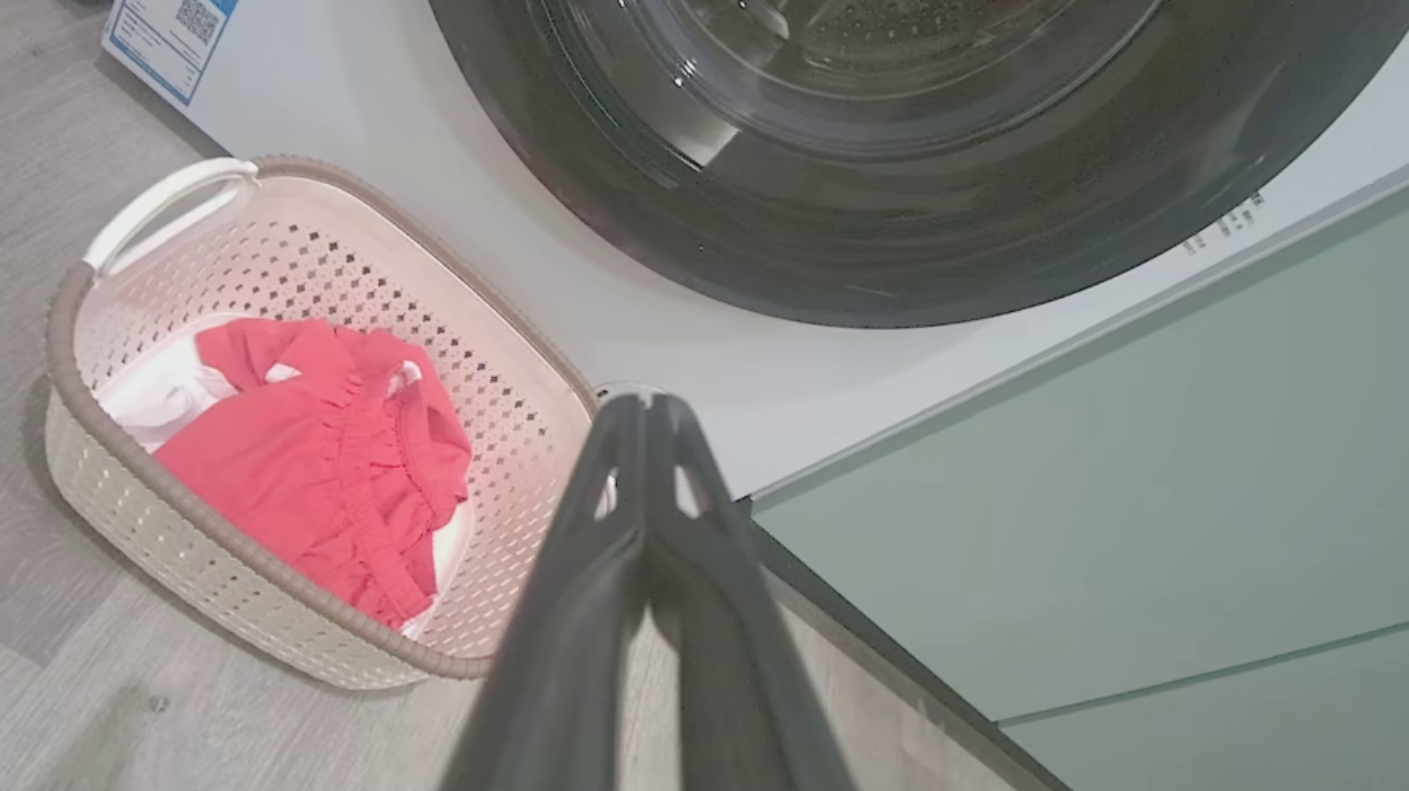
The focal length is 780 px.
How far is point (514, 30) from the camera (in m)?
0.439
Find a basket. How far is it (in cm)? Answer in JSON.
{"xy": [296, 247], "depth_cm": 52.1}
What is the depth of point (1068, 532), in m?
0.657
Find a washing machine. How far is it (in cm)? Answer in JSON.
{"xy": [853, 74], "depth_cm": 47.9}
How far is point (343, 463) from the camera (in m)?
0.460
